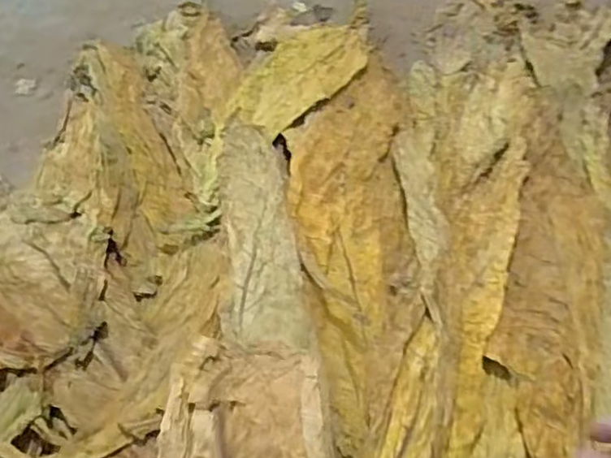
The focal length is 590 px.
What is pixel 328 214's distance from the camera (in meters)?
0.62

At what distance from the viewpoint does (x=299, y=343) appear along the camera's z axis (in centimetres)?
55.7

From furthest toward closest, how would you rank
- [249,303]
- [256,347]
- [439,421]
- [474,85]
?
1. [474,85]
2. [249,303]
3. [439,421]
4. [256,347]

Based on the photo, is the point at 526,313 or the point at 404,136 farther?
the point at 404,136

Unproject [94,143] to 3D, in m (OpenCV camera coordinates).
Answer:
(-0.240, -0.098, 0.674)

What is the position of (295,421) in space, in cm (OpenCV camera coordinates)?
(-0.5, 10.1, 31.0)

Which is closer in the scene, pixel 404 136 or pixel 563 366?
pixel 563 366

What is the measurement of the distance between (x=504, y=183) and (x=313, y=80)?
0.894 feet

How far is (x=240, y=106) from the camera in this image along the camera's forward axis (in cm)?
73.2

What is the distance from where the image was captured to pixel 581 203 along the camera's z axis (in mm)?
640

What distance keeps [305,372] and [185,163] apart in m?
0.41

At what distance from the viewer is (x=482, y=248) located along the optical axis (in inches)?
23.94

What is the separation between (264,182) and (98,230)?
18.2 centimetres

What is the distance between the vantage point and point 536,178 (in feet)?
2.17

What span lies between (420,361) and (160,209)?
0.33m

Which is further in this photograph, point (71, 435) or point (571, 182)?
point (571, 182)

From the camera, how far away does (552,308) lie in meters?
0.58

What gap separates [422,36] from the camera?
0.82m

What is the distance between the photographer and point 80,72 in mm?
772

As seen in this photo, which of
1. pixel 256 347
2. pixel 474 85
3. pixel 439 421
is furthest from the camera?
pixel 474 85

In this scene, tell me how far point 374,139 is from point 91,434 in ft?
1.42

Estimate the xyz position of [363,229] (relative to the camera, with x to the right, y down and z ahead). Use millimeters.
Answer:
(62, 0, 629)

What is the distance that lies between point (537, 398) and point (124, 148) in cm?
50.2
